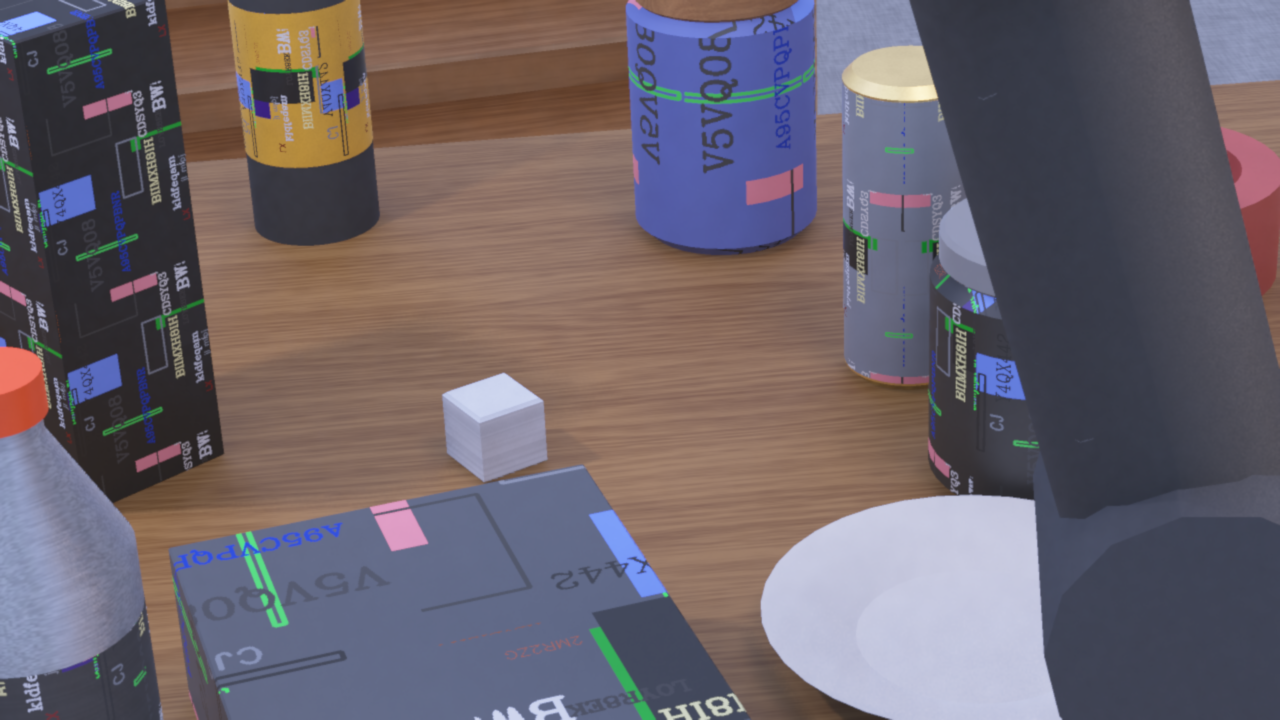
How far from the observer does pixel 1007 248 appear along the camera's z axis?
0.674m

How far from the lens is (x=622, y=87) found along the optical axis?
2736mm

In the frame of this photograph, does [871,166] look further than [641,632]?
Yes

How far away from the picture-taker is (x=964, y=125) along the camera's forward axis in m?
0.664

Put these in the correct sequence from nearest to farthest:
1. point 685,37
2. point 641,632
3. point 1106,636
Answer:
point 1106,636
point 641,632
point 685,37

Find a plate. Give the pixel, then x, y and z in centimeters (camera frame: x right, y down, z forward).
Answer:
[918, 610], at (9.9, 8.9, 95.5)

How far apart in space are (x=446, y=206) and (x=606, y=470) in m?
0.274

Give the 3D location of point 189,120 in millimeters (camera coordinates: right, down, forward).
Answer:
(-448, -238, 2672)

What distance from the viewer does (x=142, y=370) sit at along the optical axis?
1043mm

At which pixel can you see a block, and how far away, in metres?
(495, 427), 1.048 metres

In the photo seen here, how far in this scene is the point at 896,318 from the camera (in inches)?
42.97

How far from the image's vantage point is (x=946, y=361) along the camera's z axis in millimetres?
1002

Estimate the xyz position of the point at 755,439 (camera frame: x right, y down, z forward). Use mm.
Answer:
(46, 32, 1079)

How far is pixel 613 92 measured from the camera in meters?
2.725

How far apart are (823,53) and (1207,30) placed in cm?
45.7

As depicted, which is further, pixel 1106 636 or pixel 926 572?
pixel 926 572

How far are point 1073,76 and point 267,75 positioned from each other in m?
0.648

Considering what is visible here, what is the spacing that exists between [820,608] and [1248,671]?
268 mm

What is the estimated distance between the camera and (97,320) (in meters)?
1.021
